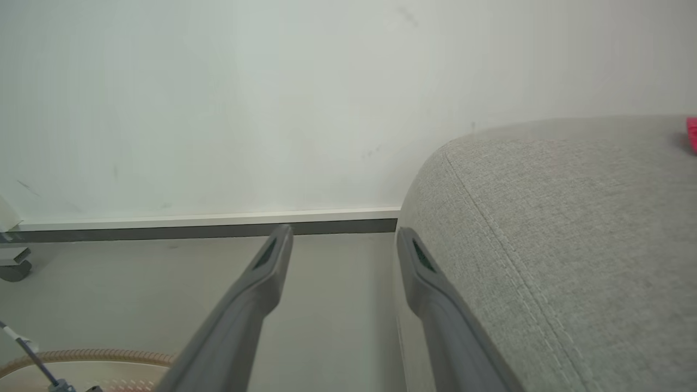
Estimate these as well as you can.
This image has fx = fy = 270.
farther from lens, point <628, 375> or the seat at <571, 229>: The seat at <571, 229>
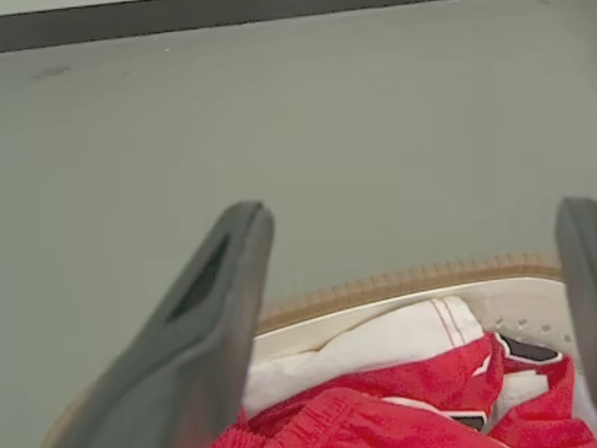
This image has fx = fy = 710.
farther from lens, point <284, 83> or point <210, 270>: Point <284, 83>
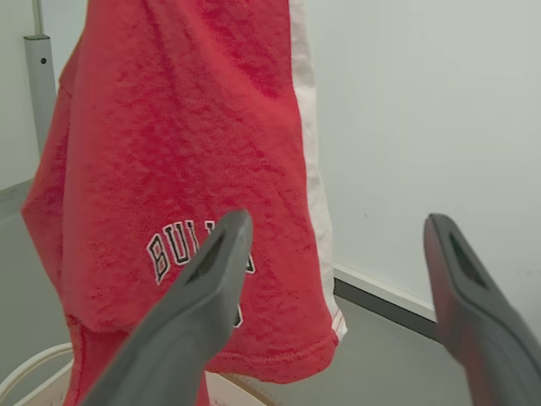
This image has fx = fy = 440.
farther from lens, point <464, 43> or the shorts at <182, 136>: Point <464, 43>
